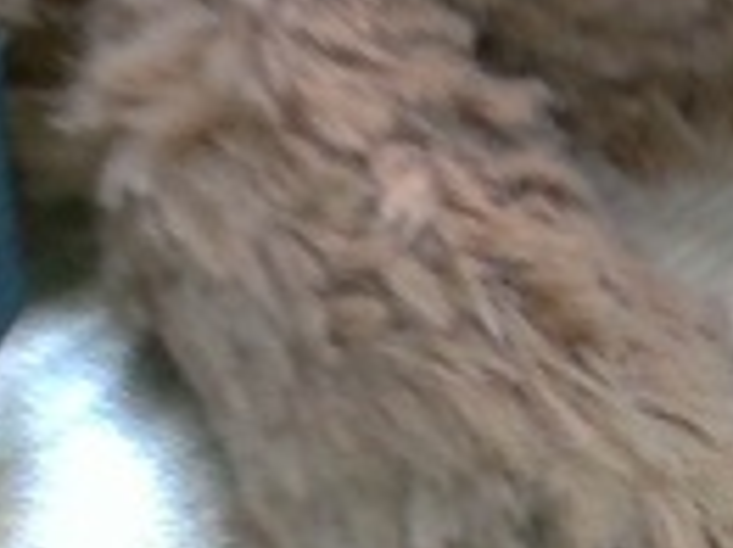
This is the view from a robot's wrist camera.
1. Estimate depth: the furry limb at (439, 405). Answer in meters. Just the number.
0.084
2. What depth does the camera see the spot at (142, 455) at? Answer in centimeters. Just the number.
12.8
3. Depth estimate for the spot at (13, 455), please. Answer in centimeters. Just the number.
12.5
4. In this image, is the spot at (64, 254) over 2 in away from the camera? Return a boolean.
True
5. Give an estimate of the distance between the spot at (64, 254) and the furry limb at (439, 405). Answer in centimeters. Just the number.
5.5
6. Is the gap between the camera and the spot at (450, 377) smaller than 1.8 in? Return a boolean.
False
